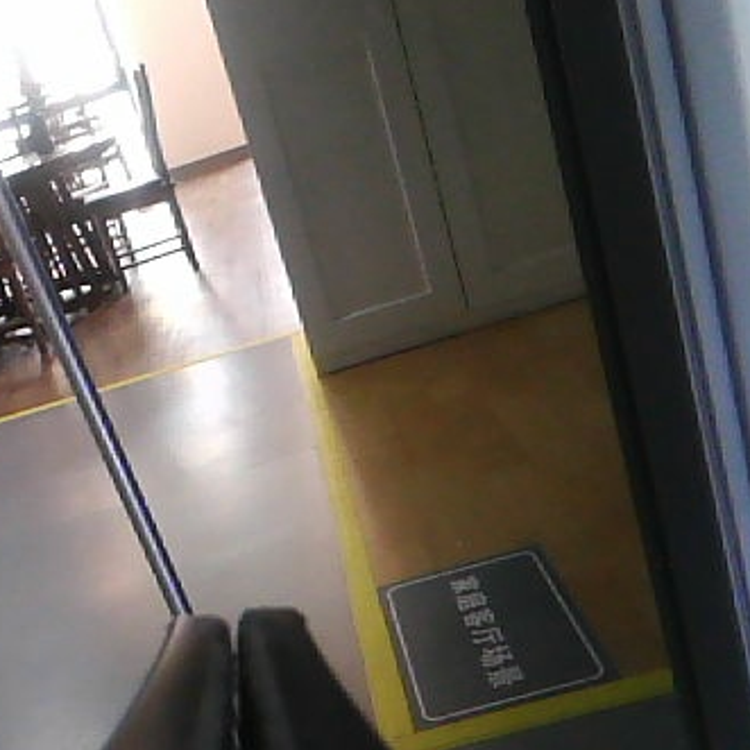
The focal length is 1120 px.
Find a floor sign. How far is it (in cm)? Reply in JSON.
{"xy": [492, 633], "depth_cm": 187.5}
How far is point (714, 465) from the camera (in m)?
0.60
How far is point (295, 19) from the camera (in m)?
3.17
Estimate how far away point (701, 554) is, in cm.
62.5
